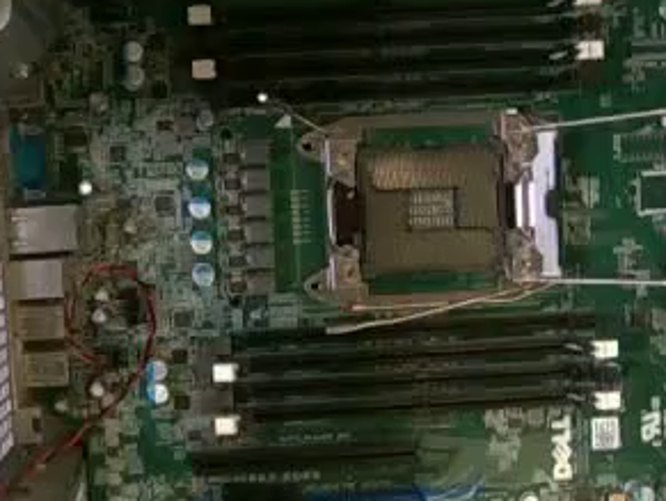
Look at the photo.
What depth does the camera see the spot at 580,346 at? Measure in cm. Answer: 37.2
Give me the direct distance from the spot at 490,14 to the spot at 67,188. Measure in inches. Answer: 7.0
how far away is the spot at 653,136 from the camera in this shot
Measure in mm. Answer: 379
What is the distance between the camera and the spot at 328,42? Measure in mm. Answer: 357
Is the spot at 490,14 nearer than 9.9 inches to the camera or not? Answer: No
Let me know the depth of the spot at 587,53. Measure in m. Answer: 0.358
